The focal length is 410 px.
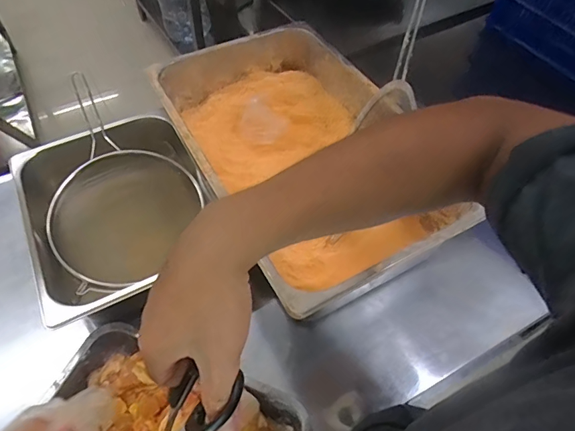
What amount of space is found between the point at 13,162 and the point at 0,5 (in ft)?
7.09

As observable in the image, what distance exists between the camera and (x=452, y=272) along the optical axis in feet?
2.14

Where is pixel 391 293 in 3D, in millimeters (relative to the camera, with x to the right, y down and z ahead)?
(160, 120, 635)

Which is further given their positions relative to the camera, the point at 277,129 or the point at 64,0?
the point at 64,0

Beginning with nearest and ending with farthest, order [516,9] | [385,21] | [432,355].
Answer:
[432,355] → [516,9] → [385,21]

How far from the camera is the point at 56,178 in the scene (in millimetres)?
664

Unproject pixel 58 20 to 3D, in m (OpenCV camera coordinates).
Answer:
(-1.269, -1.083, 2.288)

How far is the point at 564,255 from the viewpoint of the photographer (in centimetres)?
24.0

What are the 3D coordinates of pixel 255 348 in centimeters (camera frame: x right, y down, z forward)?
(-4.9, 20.4, 63.4)

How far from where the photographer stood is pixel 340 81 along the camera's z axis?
0.75 m

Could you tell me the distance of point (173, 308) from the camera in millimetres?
266

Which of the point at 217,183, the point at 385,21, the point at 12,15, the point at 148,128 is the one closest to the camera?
the point at 217,183

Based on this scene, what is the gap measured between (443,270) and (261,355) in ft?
1.04

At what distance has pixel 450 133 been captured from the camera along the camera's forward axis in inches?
12.74

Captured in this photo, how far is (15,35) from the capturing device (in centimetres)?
226.5

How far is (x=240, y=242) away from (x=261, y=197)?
0.108 ft

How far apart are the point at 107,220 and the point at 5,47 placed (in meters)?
2.03

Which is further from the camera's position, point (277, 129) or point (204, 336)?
point (277, 129)

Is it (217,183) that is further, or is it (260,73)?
(260,73)

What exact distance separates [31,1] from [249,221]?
103.52 inches

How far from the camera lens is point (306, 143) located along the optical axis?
781 millimetres

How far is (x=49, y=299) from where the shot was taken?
1.682ft

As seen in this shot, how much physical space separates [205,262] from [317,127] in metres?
0.57
